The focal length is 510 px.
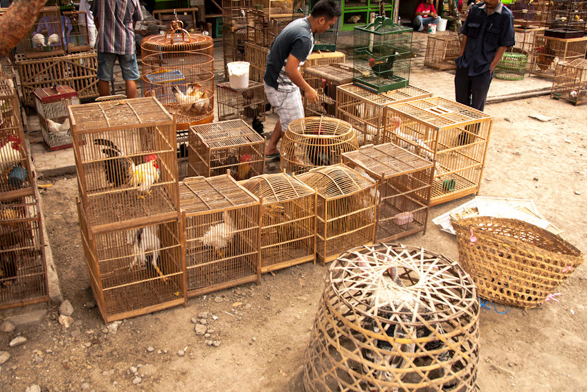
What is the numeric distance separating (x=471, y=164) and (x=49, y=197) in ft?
15.8

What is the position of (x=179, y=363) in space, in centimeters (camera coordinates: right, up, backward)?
(-79, -116, -356)

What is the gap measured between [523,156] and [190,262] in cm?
496

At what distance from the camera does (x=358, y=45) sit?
736 cm

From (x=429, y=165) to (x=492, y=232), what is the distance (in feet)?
3.10

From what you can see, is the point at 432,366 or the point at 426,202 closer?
the point at 432,366

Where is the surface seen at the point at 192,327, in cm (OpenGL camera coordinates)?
(-76, -99, -388)

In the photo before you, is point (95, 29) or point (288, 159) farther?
point (95, 29)

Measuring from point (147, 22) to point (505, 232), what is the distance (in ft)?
27.4

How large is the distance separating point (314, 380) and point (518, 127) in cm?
637

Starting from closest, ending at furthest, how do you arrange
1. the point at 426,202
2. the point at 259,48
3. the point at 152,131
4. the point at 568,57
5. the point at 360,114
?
the point at 152,131
the point at 426,202
the point at 360,114
the point at 259,48
the point at 568,57

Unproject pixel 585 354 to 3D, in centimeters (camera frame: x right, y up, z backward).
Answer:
(215, -117, -373)

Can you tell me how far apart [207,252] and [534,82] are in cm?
865

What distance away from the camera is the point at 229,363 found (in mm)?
3578

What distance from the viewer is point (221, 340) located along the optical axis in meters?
3.77

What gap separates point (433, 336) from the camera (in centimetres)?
275

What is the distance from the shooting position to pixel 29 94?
7.56 m

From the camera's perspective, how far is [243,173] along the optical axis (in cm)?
549

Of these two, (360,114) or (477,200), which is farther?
(360,114)

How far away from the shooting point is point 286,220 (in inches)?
178

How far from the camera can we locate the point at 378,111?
6233 mm

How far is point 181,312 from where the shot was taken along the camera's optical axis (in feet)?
13.2

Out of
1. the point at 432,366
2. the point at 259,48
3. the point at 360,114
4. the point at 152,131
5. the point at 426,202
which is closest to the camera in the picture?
the point at 432,366
